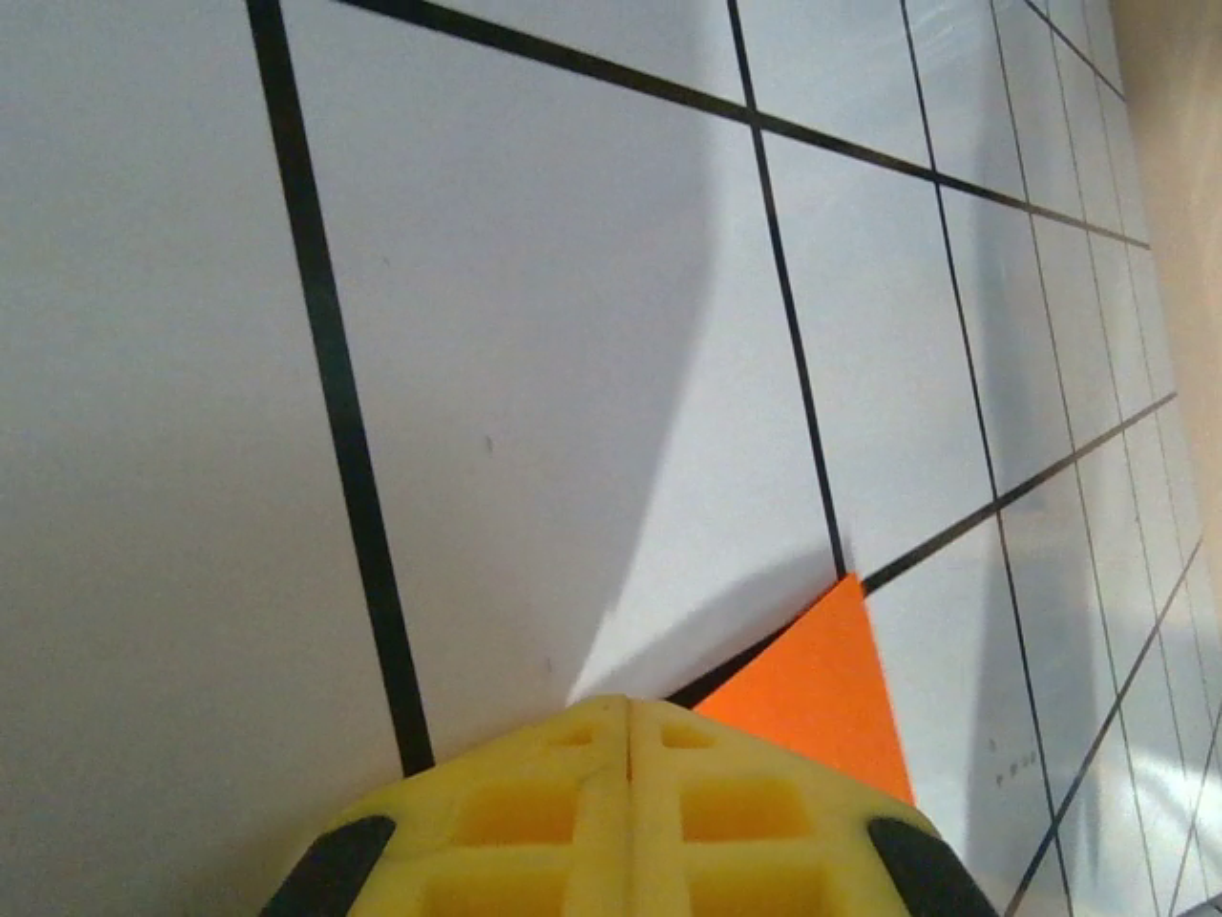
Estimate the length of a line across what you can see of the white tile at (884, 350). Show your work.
Real span ≈ 9.4 cm
Edge pixels: (847, 160), (922, 540)
Apparent span = √((922 - 847)² + (540 - 160)²) = 387 px
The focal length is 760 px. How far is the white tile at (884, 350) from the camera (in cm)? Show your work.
Distance = focal length × real span / apparent span = 760 × 9.4 / 387 = 18.5 cm
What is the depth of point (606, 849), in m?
0.06
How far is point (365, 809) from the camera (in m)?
0.07
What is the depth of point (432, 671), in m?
0.09
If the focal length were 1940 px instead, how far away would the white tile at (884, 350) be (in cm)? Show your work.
Distance = focal length × real span / apparent span = 1940 × 9.4 / 387 = 47.1 cm
